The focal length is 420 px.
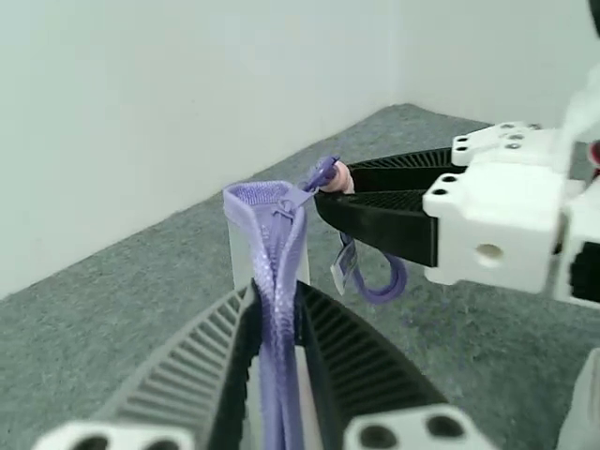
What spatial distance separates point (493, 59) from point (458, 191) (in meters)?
0.644

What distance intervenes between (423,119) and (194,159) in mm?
447

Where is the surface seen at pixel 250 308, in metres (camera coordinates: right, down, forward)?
(-0.013, 0.023, 0.116)

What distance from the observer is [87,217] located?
0.515 metres

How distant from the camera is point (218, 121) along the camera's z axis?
1.934 feet

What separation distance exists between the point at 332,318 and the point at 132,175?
1.586 feet

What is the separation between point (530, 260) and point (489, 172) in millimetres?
37

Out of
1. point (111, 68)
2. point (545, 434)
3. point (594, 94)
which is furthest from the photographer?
point (111, 68)

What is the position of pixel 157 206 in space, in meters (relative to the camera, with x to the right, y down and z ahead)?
(-0.189, -0.025, 0.572)

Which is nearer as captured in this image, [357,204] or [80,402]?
[357,204]

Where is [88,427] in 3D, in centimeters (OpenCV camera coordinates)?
(-3.6, 3.4, 7.3)

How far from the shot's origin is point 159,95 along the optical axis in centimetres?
52.3

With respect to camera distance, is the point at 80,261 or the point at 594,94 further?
the point at 80,261

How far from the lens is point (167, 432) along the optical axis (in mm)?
72

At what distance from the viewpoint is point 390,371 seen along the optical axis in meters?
0.091

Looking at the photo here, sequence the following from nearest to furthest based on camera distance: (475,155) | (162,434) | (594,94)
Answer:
(162,434) → (594,94) → (475,155)

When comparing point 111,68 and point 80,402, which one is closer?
point 80,402

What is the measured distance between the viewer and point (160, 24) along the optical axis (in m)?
0.497

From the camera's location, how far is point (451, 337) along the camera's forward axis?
0.369 metres

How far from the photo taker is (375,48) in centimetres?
75.0

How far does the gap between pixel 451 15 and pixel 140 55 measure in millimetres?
513

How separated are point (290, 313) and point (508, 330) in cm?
31.6

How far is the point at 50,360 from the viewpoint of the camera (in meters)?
0.399
